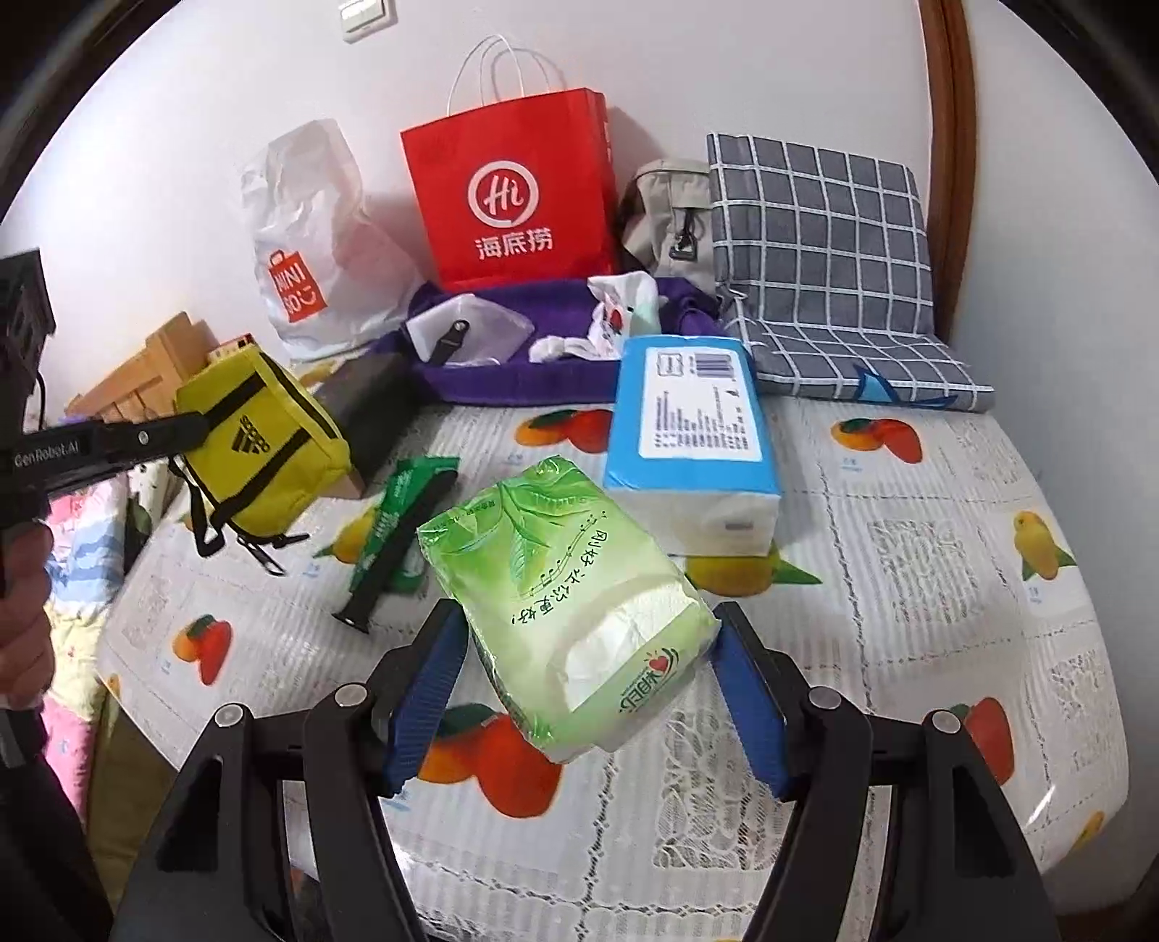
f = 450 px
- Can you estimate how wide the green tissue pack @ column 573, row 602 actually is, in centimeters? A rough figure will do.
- It measures about 5cm.
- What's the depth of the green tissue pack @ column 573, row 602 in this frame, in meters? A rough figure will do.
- Depth: 0.11m.
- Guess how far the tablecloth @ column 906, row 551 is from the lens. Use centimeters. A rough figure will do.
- Estimated at 23cm.
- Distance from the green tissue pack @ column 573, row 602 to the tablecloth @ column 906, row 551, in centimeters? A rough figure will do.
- The distance is about 23cm.
